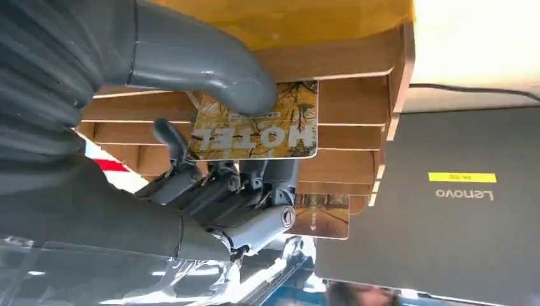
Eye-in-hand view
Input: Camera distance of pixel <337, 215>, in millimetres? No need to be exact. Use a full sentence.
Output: The image puts pixel <337, 215> at a depth of 224 millimetres.
